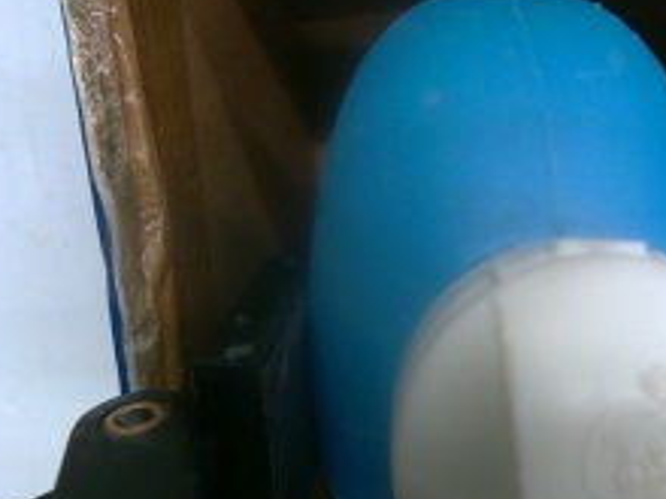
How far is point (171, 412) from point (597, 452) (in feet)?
0.144

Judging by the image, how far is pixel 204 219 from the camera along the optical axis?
87mm

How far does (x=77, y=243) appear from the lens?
0.863 feet

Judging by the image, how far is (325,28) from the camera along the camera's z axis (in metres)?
0.227

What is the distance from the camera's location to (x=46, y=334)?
268mm

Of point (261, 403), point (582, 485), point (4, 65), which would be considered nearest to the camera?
point (582, 485)

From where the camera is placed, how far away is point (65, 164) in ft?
0.856

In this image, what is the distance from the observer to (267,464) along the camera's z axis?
0.240 ft

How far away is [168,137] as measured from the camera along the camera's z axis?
0.308 ft

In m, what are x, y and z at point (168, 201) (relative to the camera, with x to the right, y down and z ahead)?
(-0.021, -0.006, 0.091)

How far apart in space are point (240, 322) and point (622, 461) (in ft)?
0.153

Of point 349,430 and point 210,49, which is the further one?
point 210,49

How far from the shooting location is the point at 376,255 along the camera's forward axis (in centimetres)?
7.5

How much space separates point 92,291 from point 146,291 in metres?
0.191

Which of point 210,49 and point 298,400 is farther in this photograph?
point 210,49

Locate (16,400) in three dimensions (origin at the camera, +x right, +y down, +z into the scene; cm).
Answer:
(-11.8, 5.8, 27.3)

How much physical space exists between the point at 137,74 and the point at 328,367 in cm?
4.3

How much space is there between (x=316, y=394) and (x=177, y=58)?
5.3 cm

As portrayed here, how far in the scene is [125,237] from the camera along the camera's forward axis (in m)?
0.086

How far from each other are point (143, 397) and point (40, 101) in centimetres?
21.5

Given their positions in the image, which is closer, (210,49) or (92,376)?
(210,49)

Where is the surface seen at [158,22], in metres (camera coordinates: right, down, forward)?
(-0.023, -0.031, 0.096)

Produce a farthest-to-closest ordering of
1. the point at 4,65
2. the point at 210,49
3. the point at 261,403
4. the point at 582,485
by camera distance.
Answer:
the point at 4,65 → the point at 210,49 → the point at 261,403 → the point at 582,485
